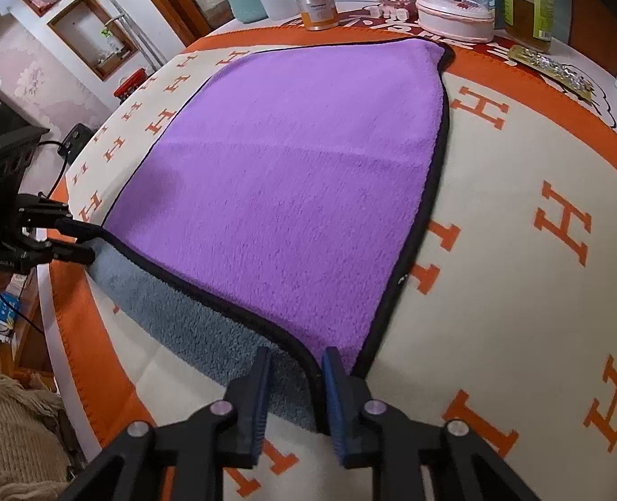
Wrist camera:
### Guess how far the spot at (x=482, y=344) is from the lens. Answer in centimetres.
11.0 centimetres

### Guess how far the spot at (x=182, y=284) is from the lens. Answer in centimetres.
14.9 centimetres

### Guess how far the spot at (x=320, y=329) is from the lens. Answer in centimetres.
13.2 centimetres

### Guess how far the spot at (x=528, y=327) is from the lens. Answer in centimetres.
10.5 centimetres

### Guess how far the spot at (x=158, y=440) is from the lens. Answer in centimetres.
5.6 centimetres

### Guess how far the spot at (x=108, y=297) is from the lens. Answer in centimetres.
19.6 centimetres

